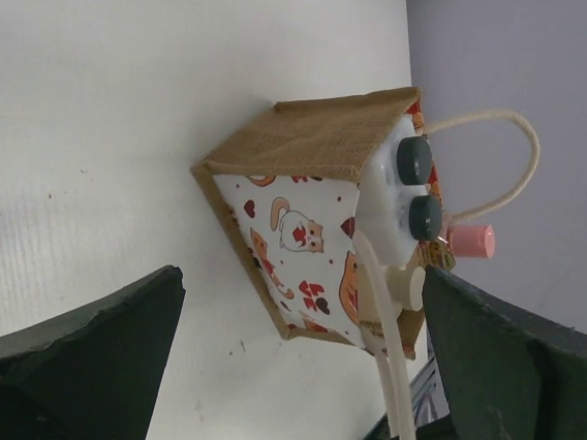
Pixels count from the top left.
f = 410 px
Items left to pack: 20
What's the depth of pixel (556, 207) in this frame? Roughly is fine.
Around 67 cm
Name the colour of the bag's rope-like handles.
The handles are cream.
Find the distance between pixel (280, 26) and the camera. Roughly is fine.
Around 44 cm
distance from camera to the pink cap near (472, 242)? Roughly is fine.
Around 36 cm
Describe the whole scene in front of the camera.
A bag with brown trim and a cartoon animal and heart print lies on a pale, speckled surface. Several capped bottles or containers poke out of its open end, and it has rope-like handles. Dark gripper fingers show at the lower left and lower right.
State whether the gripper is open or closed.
The gripper is open.
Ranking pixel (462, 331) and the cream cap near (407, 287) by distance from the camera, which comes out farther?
The cream cap near (407, 287)
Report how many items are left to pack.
20 items
